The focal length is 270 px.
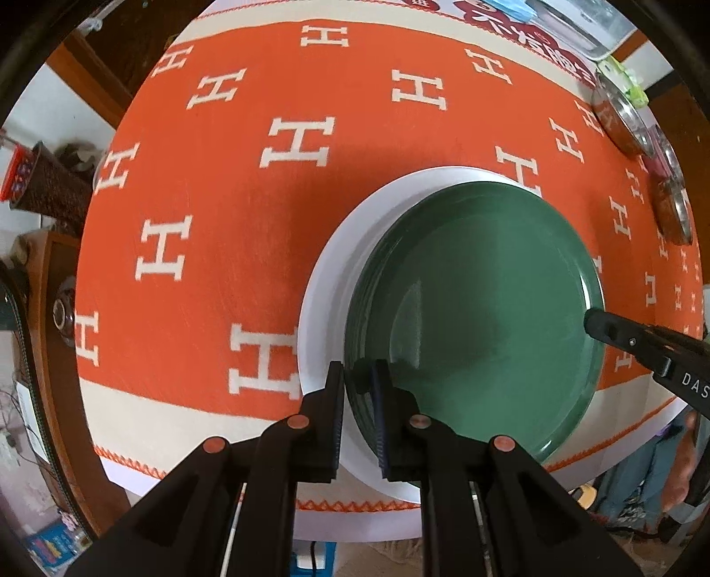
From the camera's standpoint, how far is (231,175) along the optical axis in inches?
6.14

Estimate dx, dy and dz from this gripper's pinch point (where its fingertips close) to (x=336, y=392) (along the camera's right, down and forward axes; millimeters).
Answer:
(-6, -1, -33)

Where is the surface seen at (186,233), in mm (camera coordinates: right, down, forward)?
(-109, -44, 152)

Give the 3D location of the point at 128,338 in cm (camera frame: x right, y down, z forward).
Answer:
(-16.0, 2.6, 14.6)

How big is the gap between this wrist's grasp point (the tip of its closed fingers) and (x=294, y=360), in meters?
0.041

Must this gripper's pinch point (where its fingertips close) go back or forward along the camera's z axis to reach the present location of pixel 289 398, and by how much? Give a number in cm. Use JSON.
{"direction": "forward", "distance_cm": 2.2}

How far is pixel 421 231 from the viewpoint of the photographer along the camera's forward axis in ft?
0.441

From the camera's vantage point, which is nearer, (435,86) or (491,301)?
(491,301)

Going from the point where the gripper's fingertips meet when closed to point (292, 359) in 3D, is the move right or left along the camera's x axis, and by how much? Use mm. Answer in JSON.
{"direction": "left", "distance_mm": 35}

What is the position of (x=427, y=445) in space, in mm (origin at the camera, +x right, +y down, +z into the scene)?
(21, 41, 68)

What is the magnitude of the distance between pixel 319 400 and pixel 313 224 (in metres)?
0.105

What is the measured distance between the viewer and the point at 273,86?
6.32 inches

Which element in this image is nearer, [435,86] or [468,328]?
[468,328]

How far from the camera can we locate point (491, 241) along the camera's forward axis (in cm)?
14.2

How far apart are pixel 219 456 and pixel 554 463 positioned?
0.266 m

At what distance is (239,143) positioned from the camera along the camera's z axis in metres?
0.157

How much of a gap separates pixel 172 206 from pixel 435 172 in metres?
0.175

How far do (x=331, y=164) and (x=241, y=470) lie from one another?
17.0 centimetres

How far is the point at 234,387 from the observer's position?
151 millimetres

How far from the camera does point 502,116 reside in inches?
6.89

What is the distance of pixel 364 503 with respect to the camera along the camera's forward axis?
153 mm

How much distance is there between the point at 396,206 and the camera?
14.3 centimetres

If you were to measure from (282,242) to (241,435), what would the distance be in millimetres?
125

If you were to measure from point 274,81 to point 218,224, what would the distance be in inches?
5.14
